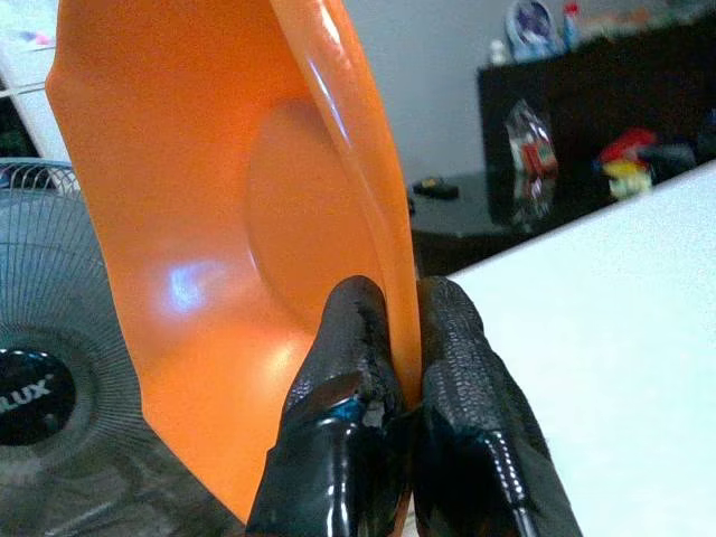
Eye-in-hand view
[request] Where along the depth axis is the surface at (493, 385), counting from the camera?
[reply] approx. 6.2 centimeters
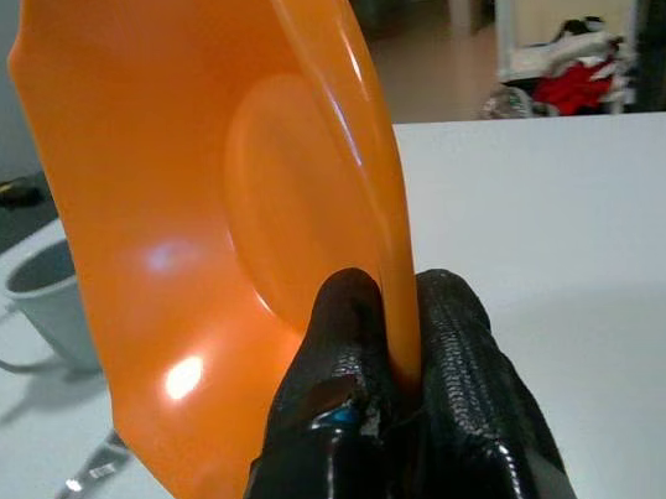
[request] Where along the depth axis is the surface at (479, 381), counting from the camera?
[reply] approx. 6.0 centimeters
